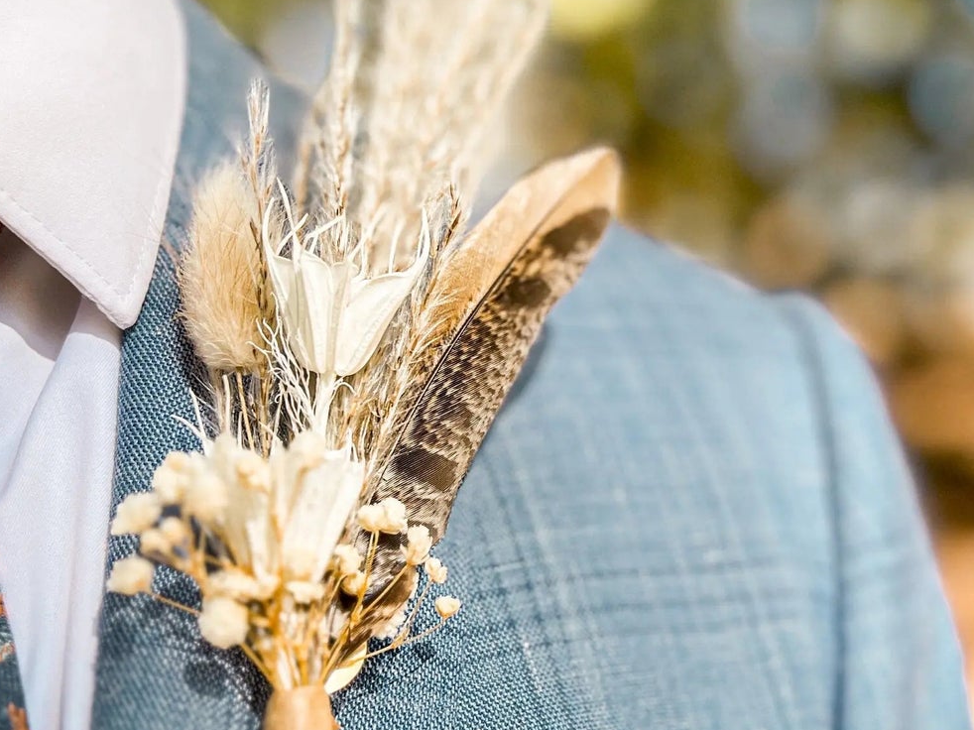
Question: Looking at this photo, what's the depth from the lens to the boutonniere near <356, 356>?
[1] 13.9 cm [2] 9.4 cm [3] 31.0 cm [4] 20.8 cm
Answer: 3

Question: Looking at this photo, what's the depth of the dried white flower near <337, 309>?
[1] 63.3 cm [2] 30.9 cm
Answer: 2

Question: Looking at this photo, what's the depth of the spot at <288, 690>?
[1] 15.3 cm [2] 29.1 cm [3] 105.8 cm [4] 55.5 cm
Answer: 2

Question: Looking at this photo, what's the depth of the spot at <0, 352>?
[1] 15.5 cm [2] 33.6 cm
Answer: 2

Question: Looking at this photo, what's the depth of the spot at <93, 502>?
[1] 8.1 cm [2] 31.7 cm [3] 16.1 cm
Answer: 2

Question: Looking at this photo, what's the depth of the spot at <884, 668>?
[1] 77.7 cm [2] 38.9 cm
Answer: 2

